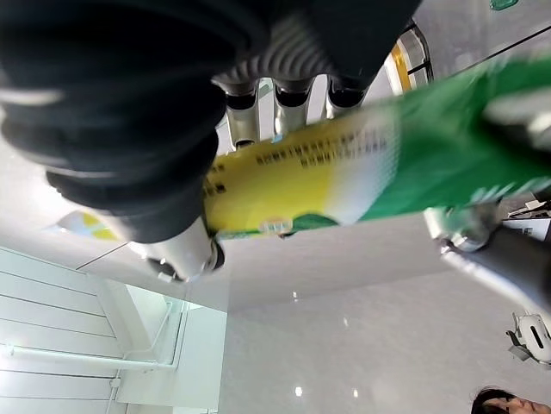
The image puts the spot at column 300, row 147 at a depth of 13 cm.
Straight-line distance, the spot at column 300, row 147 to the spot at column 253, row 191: 3 cm.
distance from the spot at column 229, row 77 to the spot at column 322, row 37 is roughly 3 cm
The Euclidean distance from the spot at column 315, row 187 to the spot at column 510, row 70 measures 8 cm.
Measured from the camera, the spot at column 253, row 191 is 13 cm away.
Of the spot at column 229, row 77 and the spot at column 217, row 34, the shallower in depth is the spot at column 217, row 34.
